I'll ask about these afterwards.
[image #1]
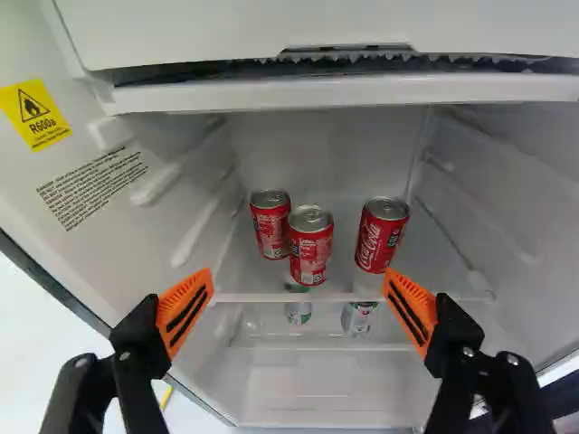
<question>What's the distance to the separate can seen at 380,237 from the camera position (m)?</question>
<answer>approximately 0.272m</answer>
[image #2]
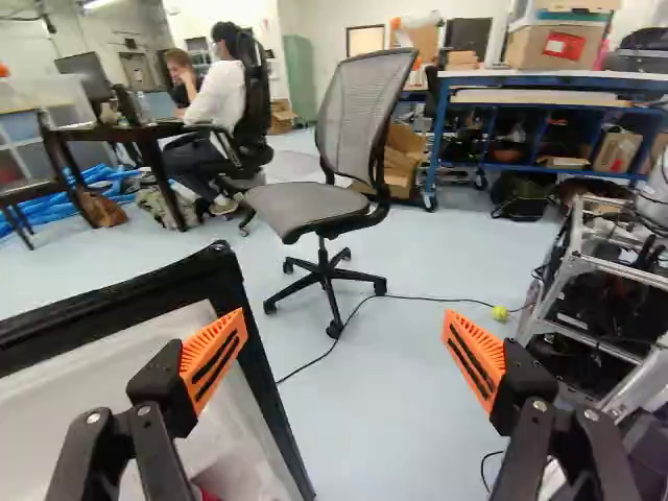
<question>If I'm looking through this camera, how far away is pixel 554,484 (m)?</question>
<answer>approximately 0.256m</answer>
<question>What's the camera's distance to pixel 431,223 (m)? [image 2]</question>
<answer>approximately 2.043m</answer>
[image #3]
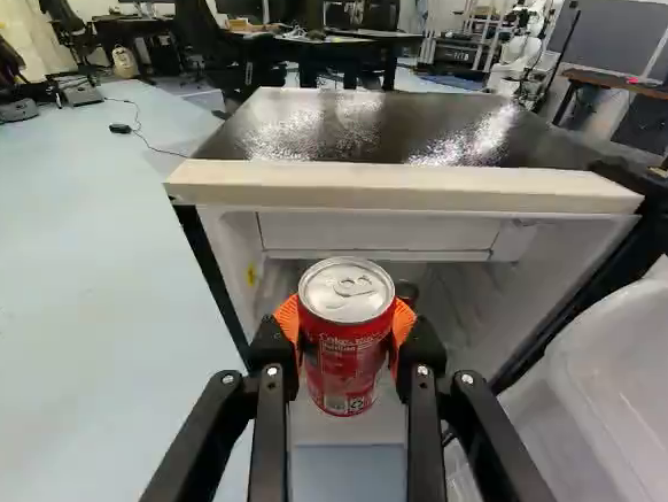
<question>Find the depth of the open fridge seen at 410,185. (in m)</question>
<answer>approximately 0.237m</answer>
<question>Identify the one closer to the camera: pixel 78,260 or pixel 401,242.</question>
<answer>pixel 401,242</answer>
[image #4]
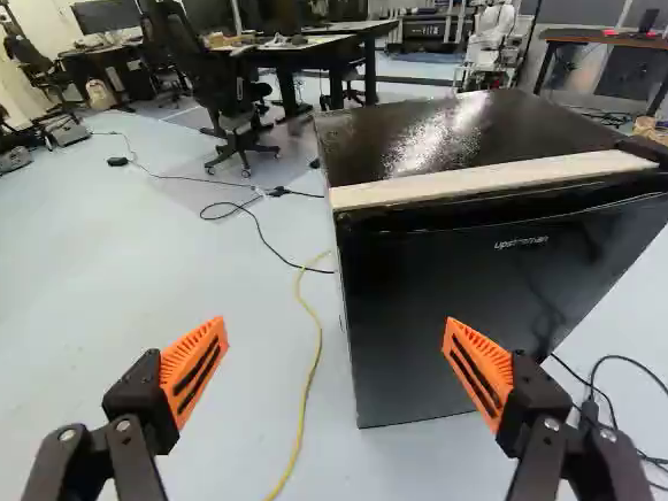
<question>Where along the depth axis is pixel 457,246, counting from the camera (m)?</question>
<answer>approximately 0.347m</answer>
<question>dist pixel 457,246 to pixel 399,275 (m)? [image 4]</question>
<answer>approximately 0.081m</answer>
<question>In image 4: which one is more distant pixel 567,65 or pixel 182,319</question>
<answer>pixel 567,65</answer>
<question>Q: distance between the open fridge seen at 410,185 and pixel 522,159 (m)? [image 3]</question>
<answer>approximately 0.160m</answer>
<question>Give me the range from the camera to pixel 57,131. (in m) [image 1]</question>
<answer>approximately 0.128m</answer>
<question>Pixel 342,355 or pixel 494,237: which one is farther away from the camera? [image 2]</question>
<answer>pixel 494,237</answer>
